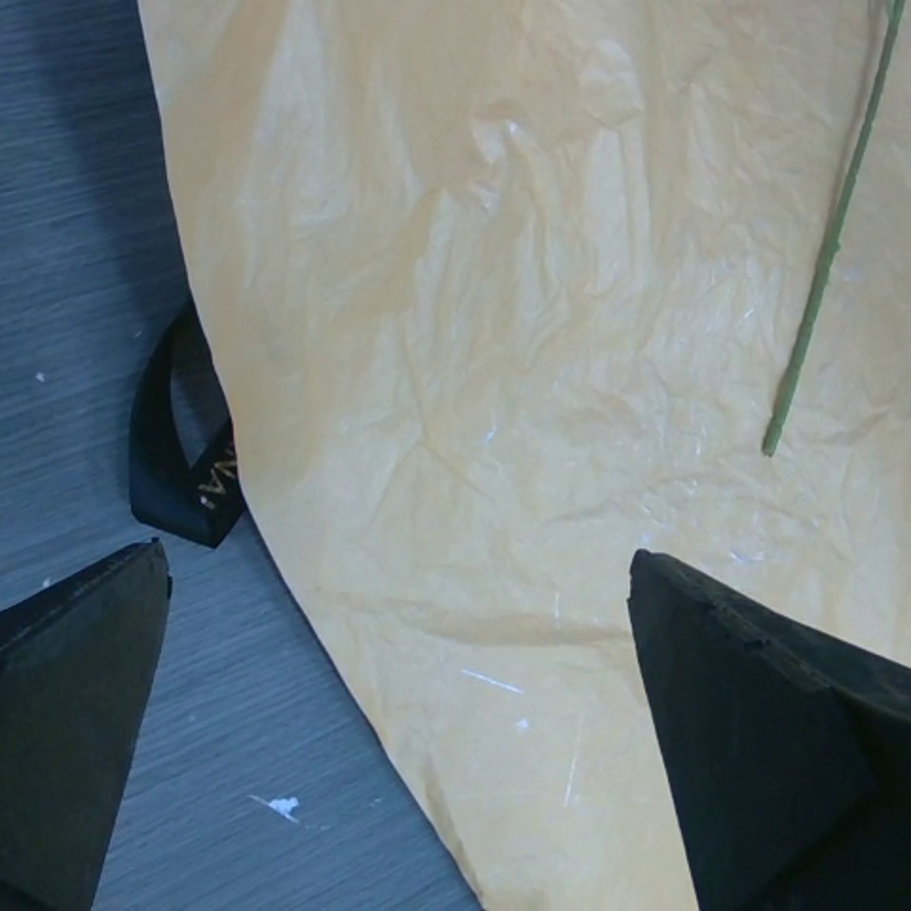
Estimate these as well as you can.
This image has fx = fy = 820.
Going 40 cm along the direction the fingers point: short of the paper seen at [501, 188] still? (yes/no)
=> no
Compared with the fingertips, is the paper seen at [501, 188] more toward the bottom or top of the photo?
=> top
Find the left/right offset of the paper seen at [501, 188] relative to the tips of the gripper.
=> right by 0.039 m
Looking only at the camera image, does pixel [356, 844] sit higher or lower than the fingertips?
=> lower
